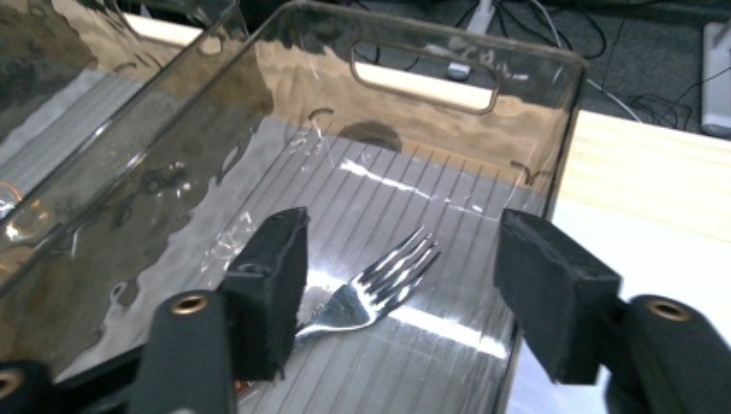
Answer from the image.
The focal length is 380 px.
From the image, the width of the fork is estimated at 2cm.
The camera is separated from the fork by 19cm.
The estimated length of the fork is 7cm.
